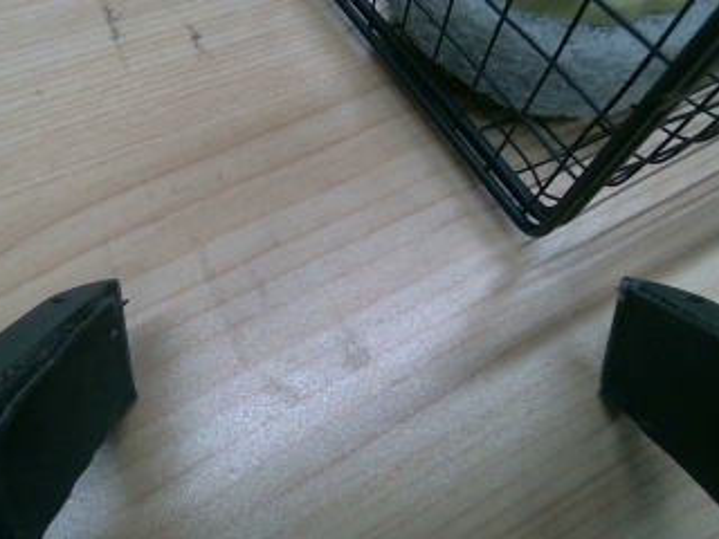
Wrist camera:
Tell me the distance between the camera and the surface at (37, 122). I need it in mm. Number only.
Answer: 121
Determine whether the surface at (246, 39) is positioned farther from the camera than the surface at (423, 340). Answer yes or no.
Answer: Yes
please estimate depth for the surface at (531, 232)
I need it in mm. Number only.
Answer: 108
